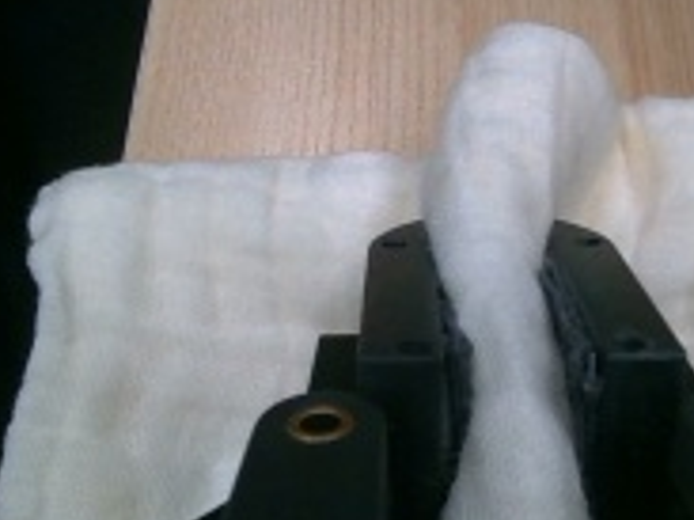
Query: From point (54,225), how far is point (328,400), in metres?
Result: I'd say 0.070 metres.
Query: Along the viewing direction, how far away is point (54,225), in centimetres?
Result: Roughly 12.5 centimetres from the viewpoint.
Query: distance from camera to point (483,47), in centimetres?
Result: 10.3 centimetres.
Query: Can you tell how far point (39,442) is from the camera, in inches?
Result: Approximately 3.9 inches.
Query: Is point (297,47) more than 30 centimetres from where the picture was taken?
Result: no
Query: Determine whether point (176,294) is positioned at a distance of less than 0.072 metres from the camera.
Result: no
